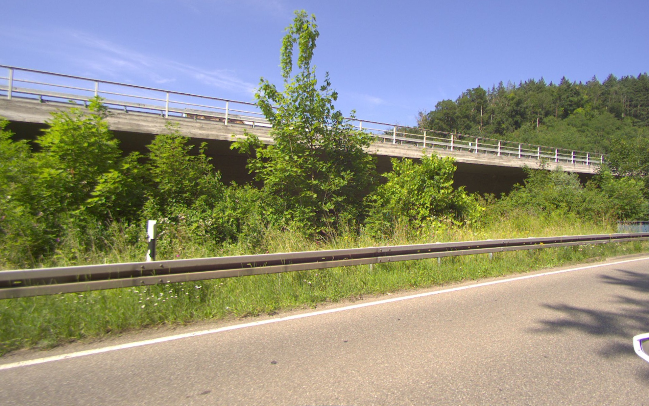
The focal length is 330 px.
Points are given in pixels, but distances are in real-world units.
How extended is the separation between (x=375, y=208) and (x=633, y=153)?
2161cm

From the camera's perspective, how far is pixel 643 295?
590 cm

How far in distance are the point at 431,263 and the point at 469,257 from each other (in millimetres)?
1743

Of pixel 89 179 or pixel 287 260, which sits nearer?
pixel 287 260

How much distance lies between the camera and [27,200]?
6.76 m

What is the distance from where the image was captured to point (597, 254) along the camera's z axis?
1057 centimetres

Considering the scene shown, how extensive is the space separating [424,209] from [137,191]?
9.30 m

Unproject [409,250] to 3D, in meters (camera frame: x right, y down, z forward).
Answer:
(1.71, 0.89, 6.91)

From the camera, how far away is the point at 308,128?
34.0 ft

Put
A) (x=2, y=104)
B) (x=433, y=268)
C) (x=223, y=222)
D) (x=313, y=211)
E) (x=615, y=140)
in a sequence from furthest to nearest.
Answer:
(x=615, y=140) > (x=2, y=104) > (x=313, y=211) > (x=223, y=222) > (x=433, y=268)

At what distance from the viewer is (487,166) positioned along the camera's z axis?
26.0 metres

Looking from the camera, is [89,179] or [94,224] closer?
[94,224]

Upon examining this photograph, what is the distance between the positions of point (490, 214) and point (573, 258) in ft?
28.4

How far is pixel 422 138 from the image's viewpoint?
20.2 meters

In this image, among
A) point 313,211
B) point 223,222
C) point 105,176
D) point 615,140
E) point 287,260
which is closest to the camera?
point 287,260

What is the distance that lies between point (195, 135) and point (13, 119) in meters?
5.63

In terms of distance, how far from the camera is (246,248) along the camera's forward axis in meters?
8.27

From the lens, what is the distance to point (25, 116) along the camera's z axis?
11105 mm

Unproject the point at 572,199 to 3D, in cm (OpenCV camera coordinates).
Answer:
(1263, -31, 1715)

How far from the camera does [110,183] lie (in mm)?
7262

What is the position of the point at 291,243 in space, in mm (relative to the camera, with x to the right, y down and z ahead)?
(-850, 863, 7929)

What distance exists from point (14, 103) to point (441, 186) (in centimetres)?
1508
